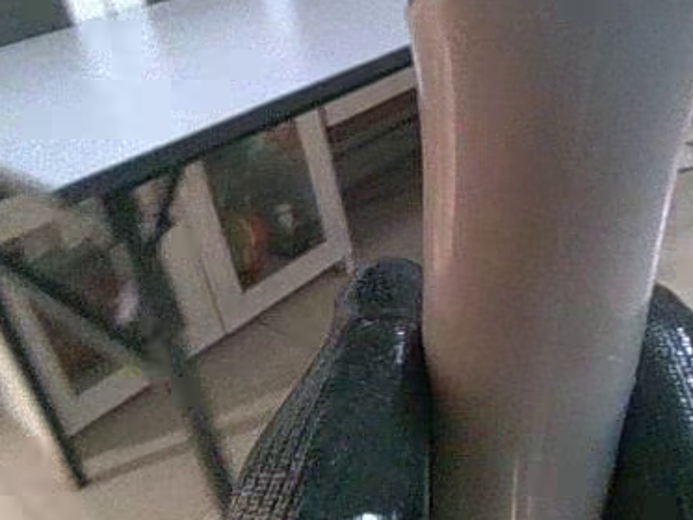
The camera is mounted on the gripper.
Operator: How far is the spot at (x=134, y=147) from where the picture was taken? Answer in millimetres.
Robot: 563 millimetres.
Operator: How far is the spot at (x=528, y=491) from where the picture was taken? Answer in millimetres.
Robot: 72 millimetres.
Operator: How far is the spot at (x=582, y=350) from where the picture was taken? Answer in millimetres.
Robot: 61 millimetres.
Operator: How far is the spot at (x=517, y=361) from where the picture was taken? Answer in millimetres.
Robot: 63 millimetres.
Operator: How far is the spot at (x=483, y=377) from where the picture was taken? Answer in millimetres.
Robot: 66 millimetres.
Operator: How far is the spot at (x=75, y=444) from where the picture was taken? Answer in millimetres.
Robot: 1271 millimetres.
